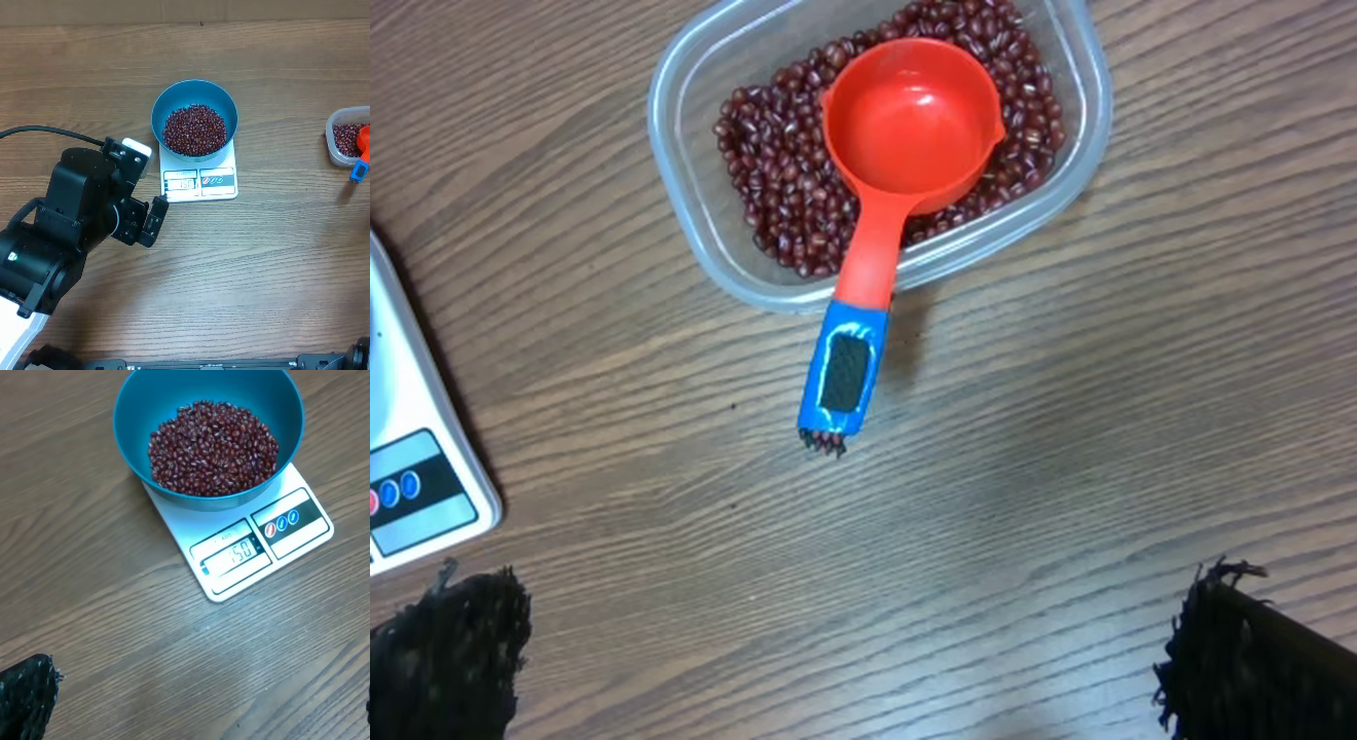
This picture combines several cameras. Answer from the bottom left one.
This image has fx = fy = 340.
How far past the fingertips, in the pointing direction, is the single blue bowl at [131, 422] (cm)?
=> 26.6 centimeters
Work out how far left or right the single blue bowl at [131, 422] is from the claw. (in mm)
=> 83 millimeters to the left
